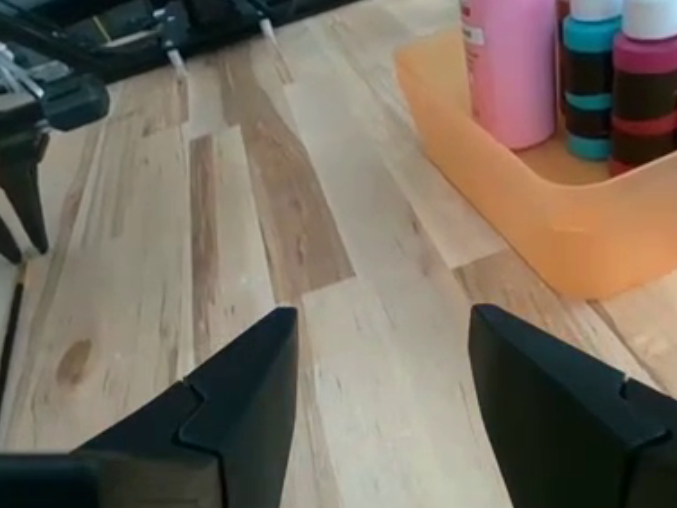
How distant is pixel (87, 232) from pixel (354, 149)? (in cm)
My estimate is 20 cm.
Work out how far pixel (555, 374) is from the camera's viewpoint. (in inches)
I'd say 3 in.
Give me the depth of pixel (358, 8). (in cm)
Pixel (358, 8) sits about 64 cm away.
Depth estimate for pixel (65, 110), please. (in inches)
13 in from the camera.
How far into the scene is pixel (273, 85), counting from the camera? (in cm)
I'd say 52 cm.
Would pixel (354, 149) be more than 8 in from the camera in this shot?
yes
